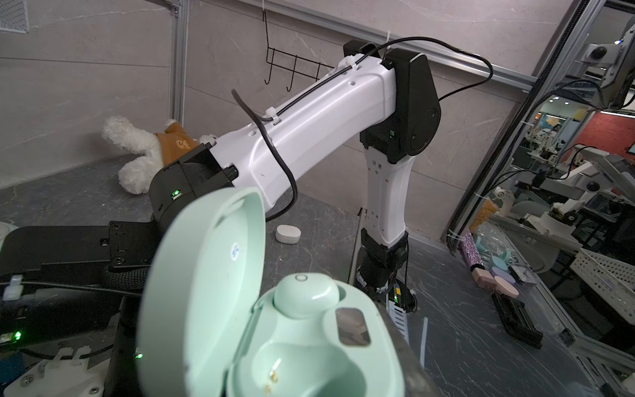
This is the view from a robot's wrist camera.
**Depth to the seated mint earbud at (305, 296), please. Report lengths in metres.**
Roughly 0.078 metres

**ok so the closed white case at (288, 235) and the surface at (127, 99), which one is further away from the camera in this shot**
The surface at (127, 99)

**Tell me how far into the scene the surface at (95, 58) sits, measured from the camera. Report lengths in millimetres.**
Roughly 580 millimetres

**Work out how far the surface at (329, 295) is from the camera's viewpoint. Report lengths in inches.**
Roughly 3.1 inches

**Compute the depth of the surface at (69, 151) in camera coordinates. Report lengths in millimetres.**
Roughly 604 millimetres

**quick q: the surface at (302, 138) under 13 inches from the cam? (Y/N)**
Y

